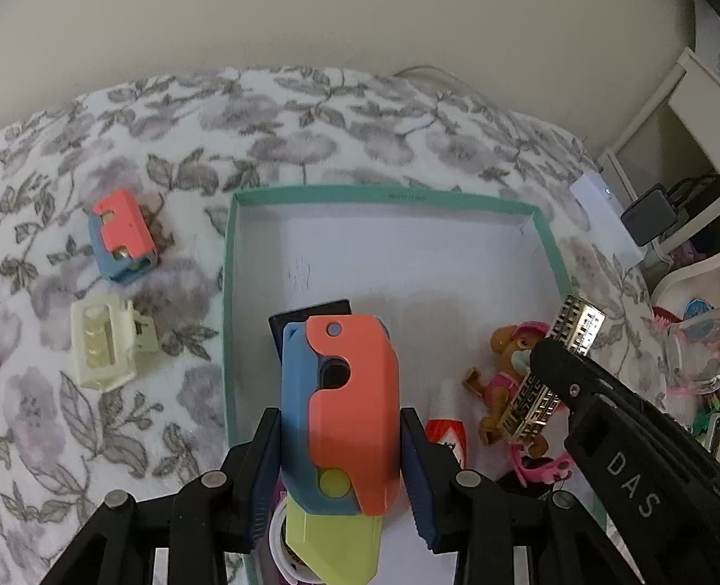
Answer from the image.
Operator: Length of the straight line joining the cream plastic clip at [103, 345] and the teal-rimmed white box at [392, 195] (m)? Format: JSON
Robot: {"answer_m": 0.199}
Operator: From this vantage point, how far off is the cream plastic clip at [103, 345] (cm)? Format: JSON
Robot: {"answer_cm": 14.0}
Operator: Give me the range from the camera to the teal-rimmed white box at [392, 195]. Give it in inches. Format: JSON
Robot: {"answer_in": 8.4}
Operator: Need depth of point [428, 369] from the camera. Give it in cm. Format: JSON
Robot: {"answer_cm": 19.1}
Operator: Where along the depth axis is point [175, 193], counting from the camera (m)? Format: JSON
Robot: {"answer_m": 0.213}
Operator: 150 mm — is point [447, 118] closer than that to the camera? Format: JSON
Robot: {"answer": false}
